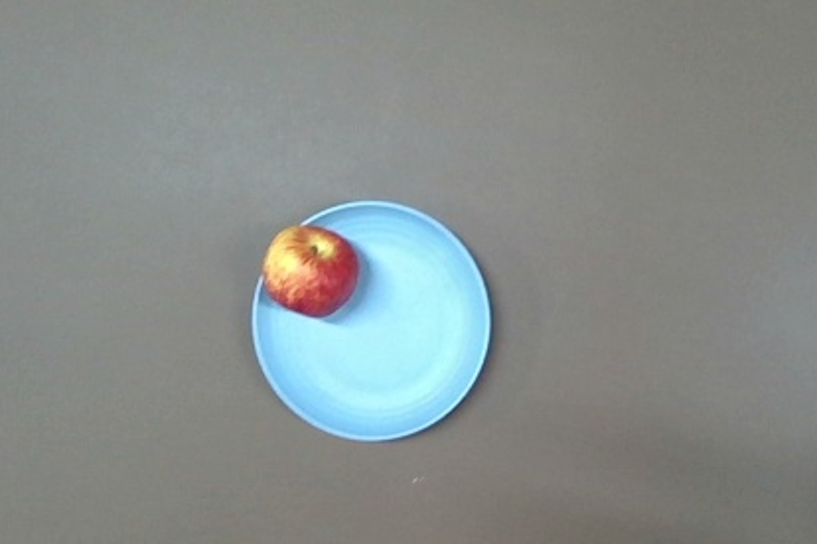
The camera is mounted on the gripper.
To pick up the apple, how wide is it across? Reply in plain English.
Answer: Around 2.9 inches, I'd say.
Kindly provide the distance between the apple seen at (310, 269) and the blue plate seen at (407, 357). Reply in plain English.
Answer: 4.8 inches
